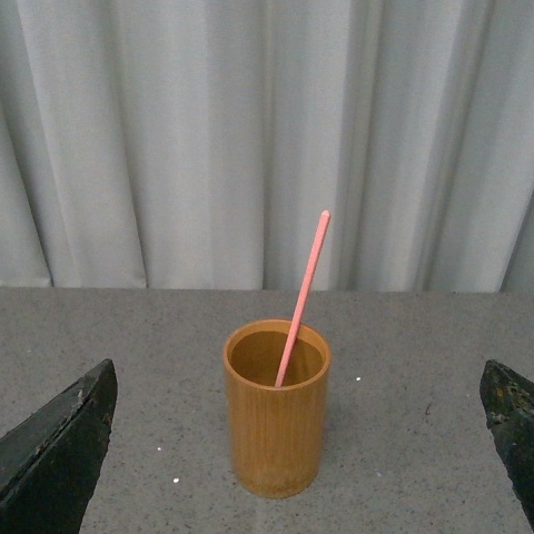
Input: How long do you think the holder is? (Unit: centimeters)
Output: I'd put the holder at 14.9 cm.
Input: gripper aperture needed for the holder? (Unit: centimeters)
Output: 7.4 cm wide.
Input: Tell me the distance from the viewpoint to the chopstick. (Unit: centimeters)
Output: It's about 36.0 cm away.
